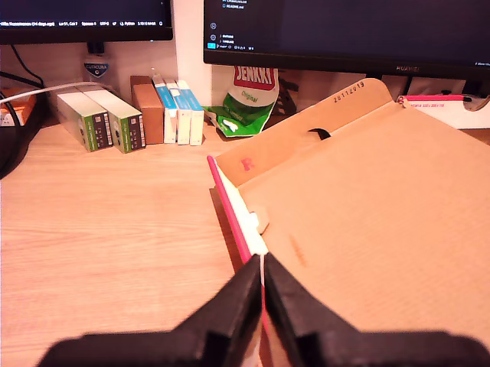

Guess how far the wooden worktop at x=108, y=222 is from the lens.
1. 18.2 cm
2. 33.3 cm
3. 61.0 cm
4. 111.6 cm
2. 33.3 cm

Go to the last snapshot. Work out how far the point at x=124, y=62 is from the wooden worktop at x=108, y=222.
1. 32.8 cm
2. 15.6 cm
1. 32.8 cm

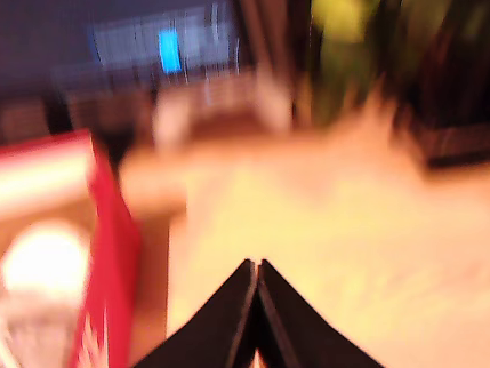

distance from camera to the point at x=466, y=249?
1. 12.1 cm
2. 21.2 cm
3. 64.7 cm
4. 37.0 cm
4. 37.0 cm

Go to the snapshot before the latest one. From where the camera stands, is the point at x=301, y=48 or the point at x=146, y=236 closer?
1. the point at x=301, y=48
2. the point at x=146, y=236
2. the point at x=146, y=236

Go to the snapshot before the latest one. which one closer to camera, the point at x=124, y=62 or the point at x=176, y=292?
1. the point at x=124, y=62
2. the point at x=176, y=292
2. the point at x=176, y=292

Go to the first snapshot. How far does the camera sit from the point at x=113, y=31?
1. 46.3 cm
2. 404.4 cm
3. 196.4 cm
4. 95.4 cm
1. 46.3 cm

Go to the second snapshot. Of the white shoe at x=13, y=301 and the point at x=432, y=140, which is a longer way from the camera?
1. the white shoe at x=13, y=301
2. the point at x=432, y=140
2. the point at x=432, y=140

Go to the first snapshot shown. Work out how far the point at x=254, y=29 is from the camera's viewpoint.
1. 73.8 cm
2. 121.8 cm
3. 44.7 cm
3. 44.7 cm

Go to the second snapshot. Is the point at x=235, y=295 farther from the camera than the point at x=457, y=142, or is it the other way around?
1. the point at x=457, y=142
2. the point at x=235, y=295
1. the point at x=457, y=142

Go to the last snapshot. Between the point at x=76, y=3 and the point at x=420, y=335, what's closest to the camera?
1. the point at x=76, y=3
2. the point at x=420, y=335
2. the point at x=420, y=335

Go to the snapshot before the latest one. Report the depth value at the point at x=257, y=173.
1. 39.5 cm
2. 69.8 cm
1. 39.5 cm

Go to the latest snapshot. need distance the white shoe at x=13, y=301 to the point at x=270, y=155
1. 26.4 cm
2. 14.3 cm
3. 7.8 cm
1. 26.4 cm

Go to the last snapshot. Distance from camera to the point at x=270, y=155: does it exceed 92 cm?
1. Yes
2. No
2. No

